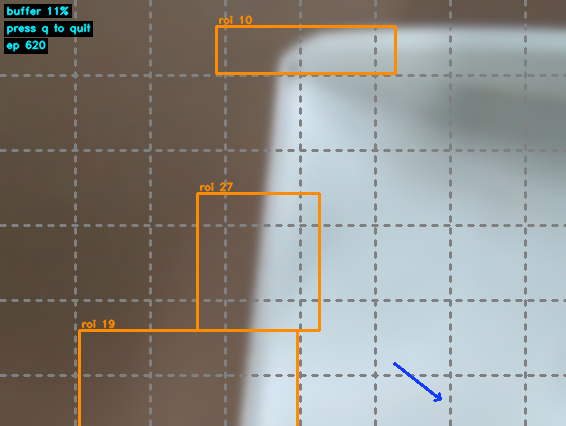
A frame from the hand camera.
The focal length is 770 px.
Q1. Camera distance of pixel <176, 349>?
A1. 36.8cm.

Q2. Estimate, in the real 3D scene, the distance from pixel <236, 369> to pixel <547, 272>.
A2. 18.9cm.

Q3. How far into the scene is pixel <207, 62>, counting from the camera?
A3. 36.5cm.

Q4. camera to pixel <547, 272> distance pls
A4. 21.8cm.

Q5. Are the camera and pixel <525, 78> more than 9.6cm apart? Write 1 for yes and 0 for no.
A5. 1

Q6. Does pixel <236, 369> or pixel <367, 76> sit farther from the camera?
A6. Pixel <236, 369>.

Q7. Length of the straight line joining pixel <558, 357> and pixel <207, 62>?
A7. 21.8cm.

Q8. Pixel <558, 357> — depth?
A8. 21.8cm.

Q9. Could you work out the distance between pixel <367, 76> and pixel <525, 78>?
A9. 4.2cm.

